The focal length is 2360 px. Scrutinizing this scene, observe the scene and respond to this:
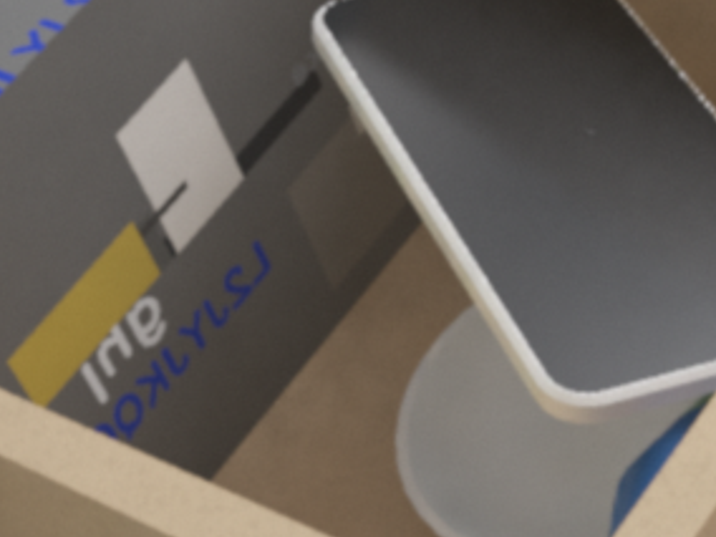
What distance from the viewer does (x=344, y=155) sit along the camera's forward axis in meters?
0.655

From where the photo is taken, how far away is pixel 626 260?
51.6 cm

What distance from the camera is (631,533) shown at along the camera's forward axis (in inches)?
14.94

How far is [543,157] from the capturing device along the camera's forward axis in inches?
21.44

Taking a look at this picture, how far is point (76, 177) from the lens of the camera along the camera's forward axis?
0.575 m

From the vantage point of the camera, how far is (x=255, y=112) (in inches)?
24.43

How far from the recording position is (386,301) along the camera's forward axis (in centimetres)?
67.7
